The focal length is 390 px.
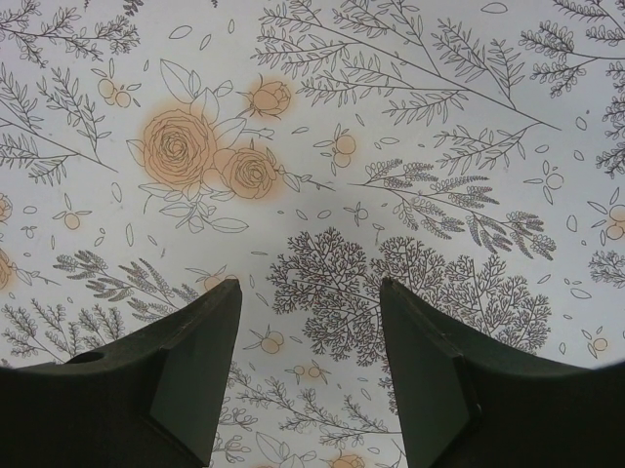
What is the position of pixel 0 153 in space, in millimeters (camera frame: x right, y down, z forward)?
(-175, -48, 213)

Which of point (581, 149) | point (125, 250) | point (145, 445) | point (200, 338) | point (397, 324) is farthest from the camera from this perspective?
point (125, 250)

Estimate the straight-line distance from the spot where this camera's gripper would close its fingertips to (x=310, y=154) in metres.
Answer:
0.080

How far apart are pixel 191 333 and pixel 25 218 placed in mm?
191

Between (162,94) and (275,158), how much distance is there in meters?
0.068

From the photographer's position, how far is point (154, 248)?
21.7 centimetres

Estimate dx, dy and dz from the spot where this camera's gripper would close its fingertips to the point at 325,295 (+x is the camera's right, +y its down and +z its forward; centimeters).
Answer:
(0.9, 1.3, 6.5)

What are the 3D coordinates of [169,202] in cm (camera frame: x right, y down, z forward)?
(-7.9, -2.0, 21.1)

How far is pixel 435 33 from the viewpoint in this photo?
0.182m

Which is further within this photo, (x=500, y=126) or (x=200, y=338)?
(x=500, y=126)

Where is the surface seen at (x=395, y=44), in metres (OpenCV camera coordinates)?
(0.040, -0.094, 0.184)

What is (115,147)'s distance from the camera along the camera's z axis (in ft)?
0.678

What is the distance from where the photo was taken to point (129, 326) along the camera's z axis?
229 mm

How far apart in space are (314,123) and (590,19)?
13.5 cm

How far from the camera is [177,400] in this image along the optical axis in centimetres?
8.3

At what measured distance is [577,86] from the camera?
7.13 inches

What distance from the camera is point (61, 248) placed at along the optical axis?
0.728 ft

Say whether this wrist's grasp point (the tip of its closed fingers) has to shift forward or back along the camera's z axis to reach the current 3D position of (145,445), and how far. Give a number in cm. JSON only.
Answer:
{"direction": "back", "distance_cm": 8.1}

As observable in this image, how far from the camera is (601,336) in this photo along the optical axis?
20.6 cm

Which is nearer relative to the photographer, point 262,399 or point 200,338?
point 200,338

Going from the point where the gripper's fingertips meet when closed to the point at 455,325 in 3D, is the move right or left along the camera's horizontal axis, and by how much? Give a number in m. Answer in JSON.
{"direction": "right", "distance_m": 0.037}

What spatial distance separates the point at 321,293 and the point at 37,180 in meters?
0.173

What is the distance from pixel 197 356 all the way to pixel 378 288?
0.132 m

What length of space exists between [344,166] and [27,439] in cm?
17.3

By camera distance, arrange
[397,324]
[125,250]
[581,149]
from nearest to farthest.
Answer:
[397,324]
[581,149]
[125,250]

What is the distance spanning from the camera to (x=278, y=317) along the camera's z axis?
22.0 cm

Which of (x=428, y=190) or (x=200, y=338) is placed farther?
(x=428, y=190)
